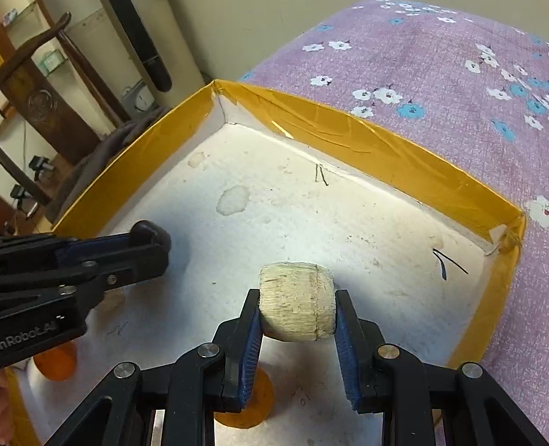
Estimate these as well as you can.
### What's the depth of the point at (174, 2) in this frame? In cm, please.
129.6

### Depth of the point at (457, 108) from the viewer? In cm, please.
18.6

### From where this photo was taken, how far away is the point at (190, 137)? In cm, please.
20.9

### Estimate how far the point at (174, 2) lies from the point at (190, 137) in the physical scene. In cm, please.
180.5

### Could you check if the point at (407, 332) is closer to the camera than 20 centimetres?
yep

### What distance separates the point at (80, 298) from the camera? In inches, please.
3.3

